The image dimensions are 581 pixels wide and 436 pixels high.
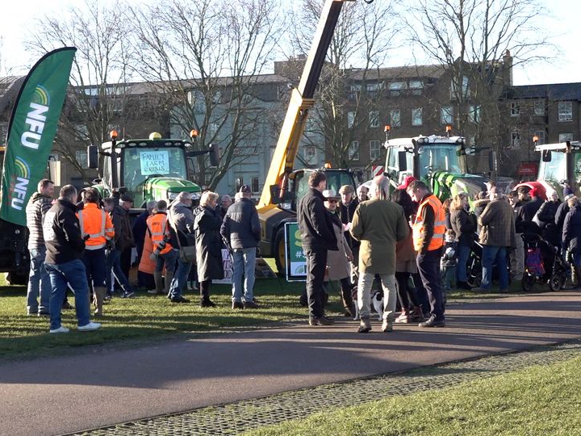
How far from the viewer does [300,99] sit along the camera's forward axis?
21655mm

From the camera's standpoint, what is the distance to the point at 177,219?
627 inches

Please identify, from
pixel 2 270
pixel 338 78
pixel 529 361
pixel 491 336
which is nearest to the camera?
pixel 529 361

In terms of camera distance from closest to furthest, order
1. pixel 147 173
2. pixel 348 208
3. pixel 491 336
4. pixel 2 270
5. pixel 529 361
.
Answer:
1. pixel 529 361
2. pixel 491 336
3. pixel 348 208
4. pixel 2 270
5. pixel 147 173

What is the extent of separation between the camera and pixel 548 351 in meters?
10.6

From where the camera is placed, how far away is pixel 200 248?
15.1 meters

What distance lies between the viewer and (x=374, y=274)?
39.5 ft

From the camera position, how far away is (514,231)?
17.1m

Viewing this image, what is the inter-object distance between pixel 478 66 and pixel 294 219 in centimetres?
3420

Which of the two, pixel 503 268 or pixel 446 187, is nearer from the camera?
pixel 503 268

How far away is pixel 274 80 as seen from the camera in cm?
7276

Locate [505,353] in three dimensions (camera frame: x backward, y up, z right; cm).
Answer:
(-1055, -149, 236)

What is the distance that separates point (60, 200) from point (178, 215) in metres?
3.65

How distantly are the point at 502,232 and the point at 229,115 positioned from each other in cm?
4090

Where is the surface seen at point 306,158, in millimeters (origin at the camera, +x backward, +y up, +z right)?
(-69183, 4269, 1133)

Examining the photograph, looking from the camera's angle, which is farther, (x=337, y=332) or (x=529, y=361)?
(x=337, y=332)

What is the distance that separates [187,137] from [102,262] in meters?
41.9

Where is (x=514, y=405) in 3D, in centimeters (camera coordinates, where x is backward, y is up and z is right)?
(-755, -148, 176)

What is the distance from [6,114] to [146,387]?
146 ft

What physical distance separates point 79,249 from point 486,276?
785 centimetres

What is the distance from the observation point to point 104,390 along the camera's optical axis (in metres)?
8.83

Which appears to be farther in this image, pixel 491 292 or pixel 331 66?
pixel 331 66

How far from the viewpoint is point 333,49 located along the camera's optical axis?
166 ft
